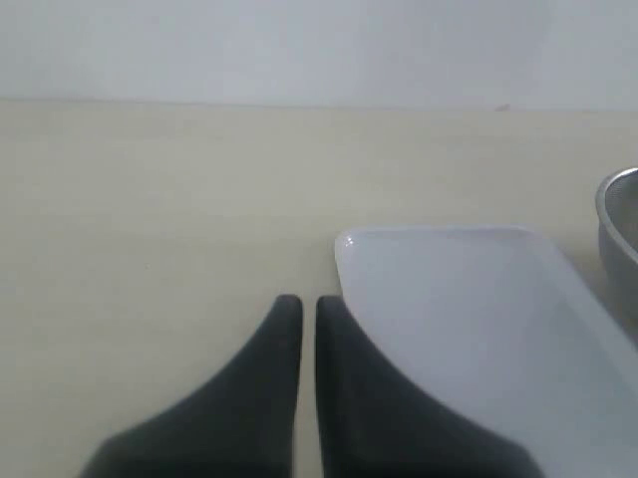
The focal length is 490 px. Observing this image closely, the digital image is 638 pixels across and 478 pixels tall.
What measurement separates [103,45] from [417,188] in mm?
460

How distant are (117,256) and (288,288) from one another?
0.152 metres

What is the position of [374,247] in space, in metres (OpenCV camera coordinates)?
(0.052, 0.028, 0.447)

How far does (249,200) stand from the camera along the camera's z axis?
0.506 m

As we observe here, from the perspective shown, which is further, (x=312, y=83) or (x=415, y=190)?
(x=312, y=83)

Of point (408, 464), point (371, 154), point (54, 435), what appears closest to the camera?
point (408, 464)

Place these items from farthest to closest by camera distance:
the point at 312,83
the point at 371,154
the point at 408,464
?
the point at 312,83 → the point at 371,154 → the point at 408,464

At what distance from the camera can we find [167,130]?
63.8cm

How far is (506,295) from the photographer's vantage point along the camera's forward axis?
400 millimetres

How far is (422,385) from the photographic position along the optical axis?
323 mm

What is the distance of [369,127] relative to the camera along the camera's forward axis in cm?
67.4

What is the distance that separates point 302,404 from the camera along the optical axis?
1.014 ft

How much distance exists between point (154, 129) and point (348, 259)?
1.154 feet

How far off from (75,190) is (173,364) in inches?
10.49

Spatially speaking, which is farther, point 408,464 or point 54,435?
point 54,435

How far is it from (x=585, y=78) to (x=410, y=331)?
0.569 m

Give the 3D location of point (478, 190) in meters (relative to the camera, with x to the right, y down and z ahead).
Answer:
(0.178, -0.029, 0.544)

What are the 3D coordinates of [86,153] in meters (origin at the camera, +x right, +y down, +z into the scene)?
(-0.269, -0.074, 0.577)

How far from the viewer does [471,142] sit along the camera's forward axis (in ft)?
2.127

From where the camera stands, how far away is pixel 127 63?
0.680m

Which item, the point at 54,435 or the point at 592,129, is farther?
the point at 592,129

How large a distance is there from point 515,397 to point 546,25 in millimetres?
557

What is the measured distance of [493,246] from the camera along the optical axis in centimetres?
45.6
